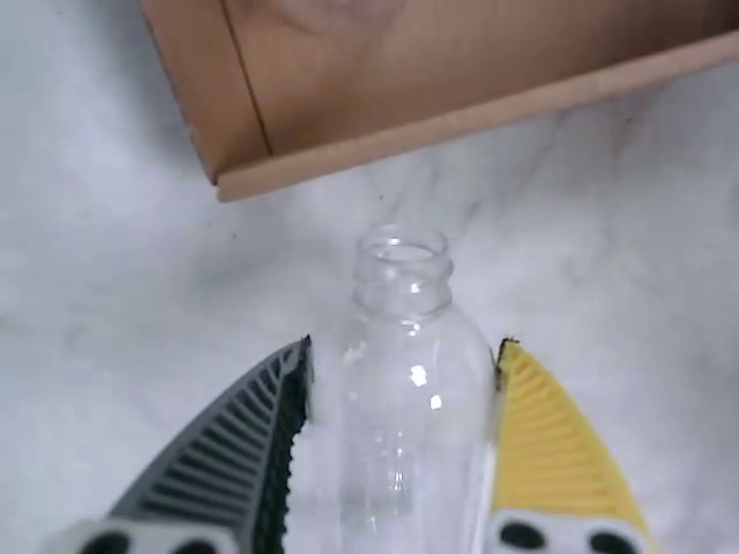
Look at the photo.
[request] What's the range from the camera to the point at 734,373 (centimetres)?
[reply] 15.9 centimetres, roughly.
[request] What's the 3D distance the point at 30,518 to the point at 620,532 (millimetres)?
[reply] roughly 193 millimetres
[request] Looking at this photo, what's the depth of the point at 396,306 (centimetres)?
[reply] Estimated at 13.8 centimetres.
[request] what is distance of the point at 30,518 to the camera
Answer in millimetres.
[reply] It's 181 millimetres away.
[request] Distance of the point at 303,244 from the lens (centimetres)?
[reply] 15.5 centimetres.
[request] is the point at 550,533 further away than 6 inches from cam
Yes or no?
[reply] No.
